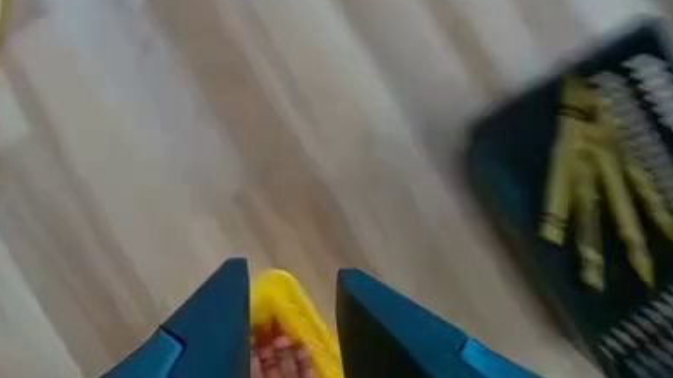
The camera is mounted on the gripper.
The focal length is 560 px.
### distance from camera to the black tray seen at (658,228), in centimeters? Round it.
About 31 cm

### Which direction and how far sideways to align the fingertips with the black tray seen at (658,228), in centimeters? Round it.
21 cm to the right

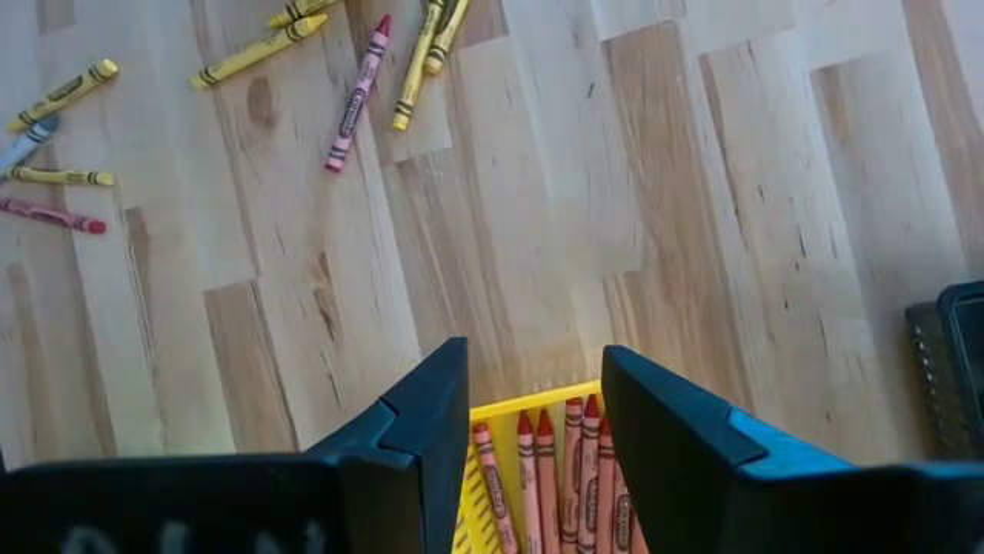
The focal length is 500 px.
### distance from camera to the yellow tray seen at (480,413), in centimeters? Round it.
About 22 cm

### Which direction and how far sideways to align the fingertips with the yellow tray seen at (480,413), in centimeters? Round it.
2 cm to the left

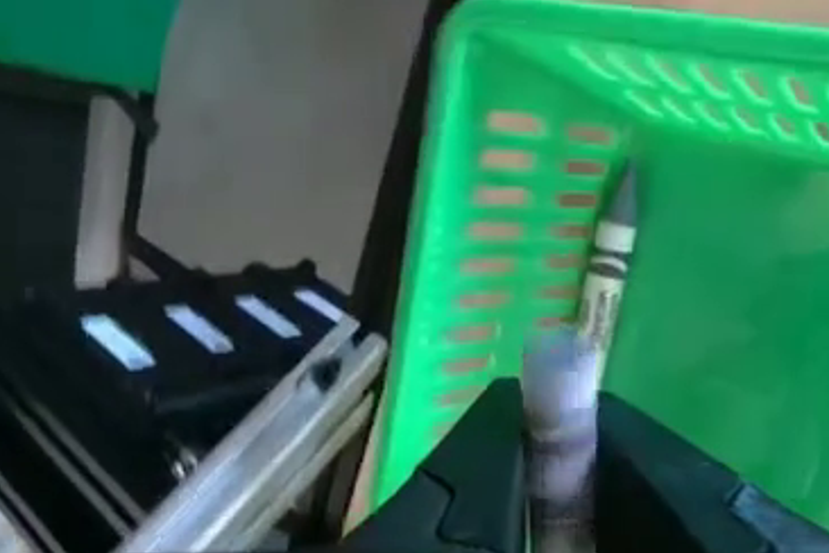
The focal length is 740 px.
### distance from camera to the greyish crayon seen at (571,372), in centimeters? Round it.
About 9 cm

